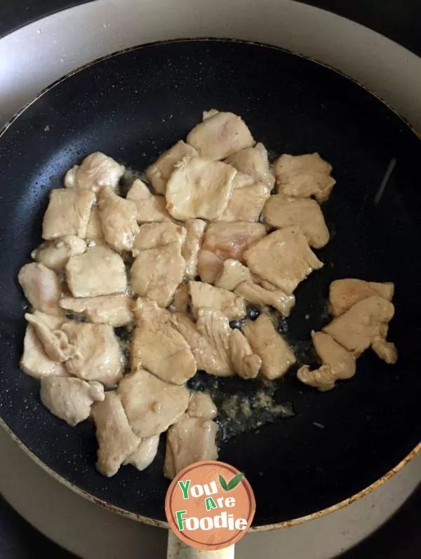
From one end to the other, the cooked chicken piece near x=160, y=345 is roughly 5.7 cm.
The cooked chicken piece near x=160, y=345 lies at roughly 47.7 cm from the camera.
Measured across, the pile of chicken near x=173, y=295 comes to 22.5 cm.
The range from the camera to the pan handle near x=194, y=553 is 41.8 cm.
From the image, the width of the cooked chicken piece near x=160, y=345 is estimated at 3.4 cm.
